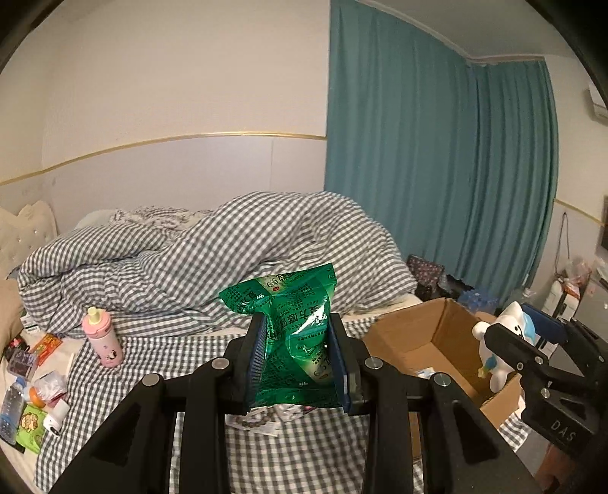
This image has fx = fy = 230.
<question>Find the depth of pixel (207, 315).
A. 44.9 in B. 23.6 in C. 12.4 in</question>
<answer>B</answer>
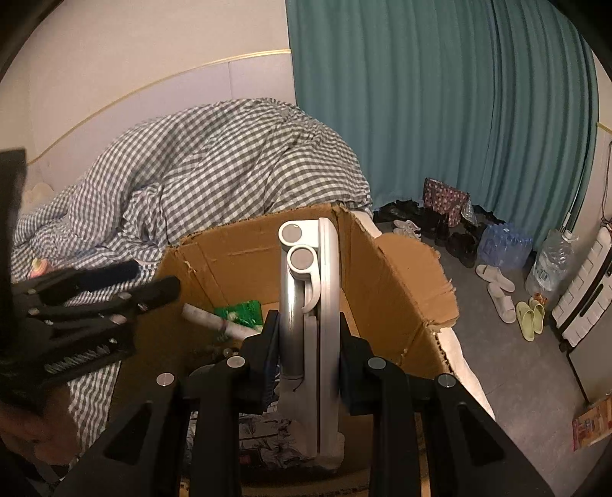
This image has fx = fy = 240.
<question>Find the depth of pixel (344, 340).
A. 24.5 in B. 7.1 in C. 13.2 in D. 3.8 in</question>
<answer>D</answer>
